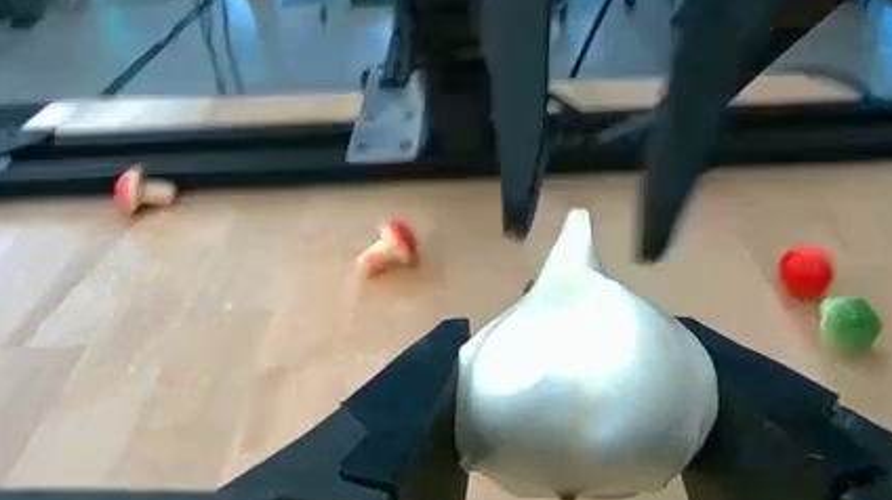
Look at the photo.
Q1. in this photo, which way does the garlic bulb have to slide to end up at the small mushroom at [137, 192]: right or left?
A1. left

Q2. If someone slid the garlic bulb over to the small mushroom, would it travel up or down in the frame?
A2. up

Q3. Is the garlic bulb more than 0.05 meters wide? Reply YES or NO.
A3. NO

Q4. Would getting the garlic bulb to the small mushroom involve moving it closer to the camera or farther from the camera?
A4. farther

